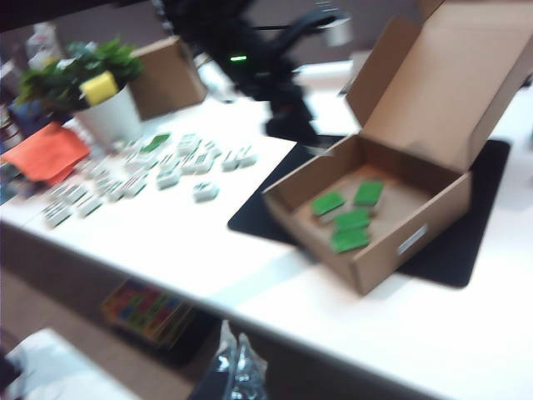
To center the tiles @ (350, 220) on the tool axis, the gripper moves 10.7cm right and 20.6cm down.
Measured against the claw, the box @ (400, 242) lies right.
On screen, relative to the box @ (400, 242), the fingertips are lower.
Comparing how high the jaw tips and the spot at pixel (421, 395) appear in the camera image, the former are higher.
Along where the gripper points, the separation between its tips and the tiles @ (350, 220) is 35.5cm.
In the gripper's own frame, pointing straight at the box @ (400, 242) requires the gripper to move down.
